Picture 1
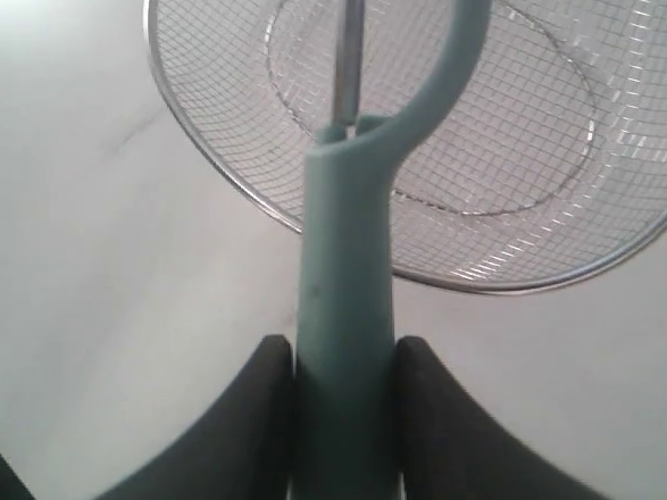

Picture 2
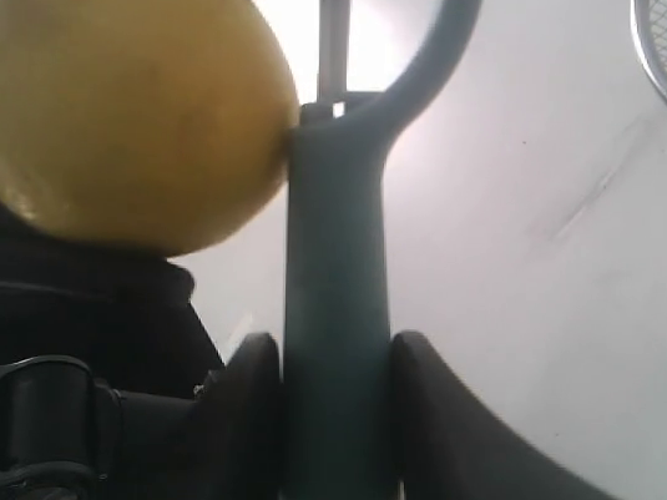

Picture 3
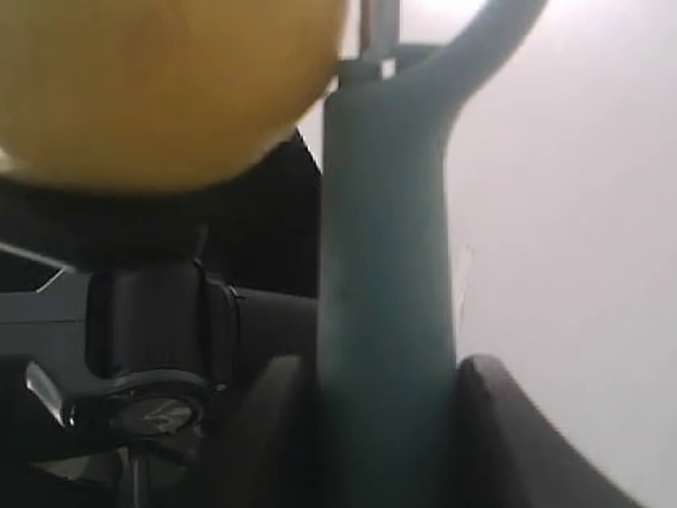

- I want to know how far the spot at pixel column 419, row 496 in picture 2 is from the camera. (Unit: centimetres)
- About 8.5 cm.
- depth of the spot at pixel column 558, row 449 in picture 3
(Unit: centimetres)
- I'd estimate 8.7 cm.
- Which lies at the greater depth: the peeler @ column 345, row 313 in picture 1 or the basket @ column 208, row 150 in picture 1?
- The basket, by depth.
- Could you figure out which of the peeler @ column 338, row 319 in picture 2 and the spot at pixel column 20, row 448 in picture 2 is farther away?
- I think the spot at pixel column 20, row 448 in picture 2.
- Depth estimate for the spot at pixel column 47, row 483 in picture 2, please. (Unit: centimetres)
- It's 38.4 cm away.
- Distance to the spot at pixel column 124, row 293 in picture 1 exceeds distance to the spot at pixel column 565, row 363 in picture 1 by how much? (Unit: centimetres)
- It's 9.8 cm farther away.
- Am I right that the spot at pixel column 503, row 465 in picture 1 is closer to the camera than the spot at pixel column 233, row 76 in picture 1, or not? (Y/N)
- Y
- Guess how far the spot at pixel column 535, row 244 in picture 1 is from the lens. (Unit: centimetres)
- Looks like 28.5 cm.
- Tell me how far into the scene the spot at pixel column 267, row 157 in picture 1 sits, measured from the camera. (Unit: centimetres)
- 32.6 cm, roughly.
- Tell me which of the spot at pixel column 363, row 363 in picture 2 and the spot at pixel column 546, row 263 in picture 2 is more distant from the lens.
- It's the spot at pixel column 546, row 263 in picture 2.
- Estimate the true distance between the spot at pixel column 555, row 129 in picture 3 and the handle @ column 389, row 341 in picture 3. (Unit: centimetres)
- Roughly 30.7 cm in a straight line.
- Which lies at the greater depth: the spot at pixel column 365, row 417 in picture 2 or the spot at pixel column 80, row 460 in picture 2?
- The spot at pixel column 80, row 460 in picture 2, it's more distant.
